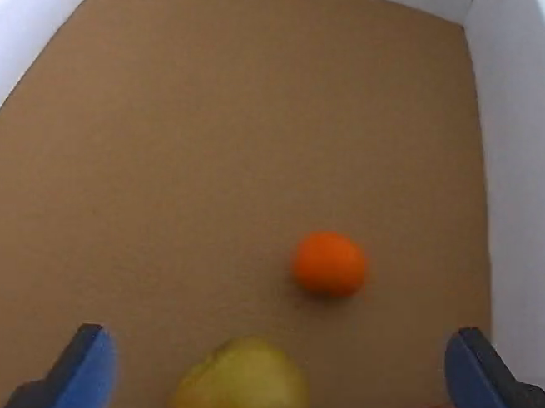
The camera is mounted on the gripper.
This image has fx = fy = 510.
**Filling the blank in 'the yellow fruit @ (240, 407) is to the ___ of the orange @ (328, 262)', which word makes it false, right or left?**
right

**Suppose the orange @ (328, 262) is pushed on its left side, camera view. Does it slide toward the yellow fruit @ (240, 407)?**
no

